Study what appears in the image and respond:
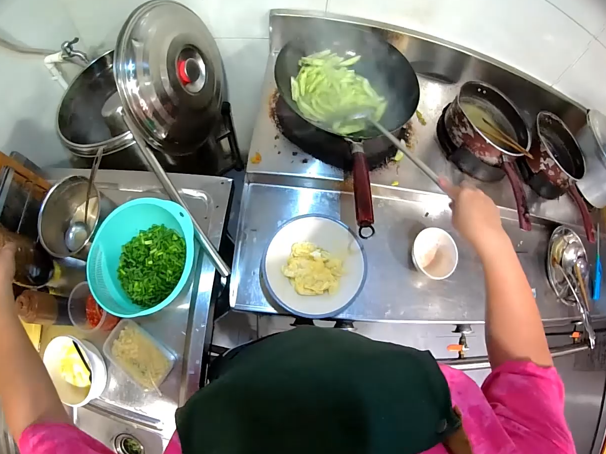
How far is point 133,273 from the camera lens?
0.54m

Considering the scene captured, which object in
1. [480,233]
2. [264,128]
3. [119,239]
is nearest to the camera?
[480,233]

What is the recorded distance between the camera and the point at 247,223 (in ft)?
2.20

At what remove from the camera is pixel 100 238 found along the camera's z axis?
506 millimetres

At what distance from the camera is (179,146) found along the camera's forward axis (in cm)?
81.2

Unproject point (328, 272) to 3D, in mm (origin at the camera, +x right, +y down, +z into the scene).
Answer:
(51, 91, 614)

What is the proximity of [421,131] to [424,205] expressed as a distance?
0.661 ft

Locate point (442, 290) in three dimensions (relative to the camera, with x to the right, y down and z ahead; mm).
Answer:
(324, 143, 647)

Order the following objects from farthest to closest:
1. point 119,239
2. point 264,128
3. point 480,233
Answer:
point 264,128 → point 119,239 → point 480,233

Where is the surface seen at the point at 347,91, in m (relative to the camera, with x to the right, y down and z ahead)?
(0.115, -0.344, 0.720)

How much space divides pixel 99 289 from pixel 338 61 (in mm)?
769

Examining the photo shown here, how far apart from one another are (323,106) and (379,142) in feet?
0.51

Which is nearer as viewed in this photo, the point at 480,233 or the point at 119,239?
the point at 480,233

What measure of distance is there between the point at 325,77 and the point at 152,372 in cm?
77.3

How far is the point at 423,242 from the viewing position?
642 millimetres

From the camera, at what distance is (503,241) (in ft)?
1.11

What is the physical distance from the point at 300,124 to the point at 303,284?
0.32 metres

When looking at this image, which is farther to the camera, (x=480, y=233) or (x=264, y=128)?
(x=264, y=128)

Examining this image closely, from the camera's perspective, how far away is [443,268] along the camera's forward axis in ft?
2.12

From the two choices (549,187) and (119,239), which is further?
(549,187)

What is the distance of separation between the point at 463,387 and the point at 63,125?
111.0cm

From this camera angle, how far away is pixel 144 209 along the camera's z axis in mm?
589

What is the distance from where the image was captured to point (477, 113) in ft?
2.40
